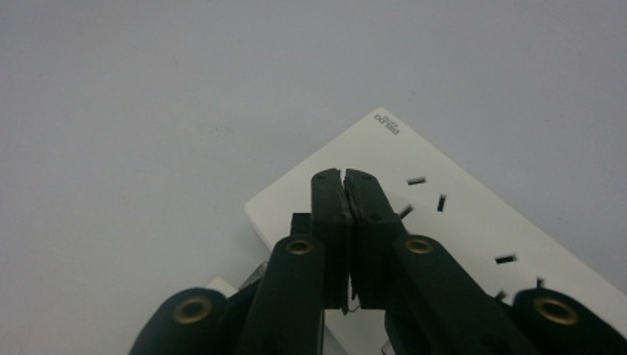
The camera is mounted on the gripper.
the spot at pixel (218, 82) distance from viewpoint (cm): 21.8
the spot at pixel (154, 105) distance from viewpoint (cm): 21.3
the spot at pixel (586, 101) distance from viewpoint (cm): 17.9
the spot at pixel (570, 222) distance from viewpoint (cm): 14.7
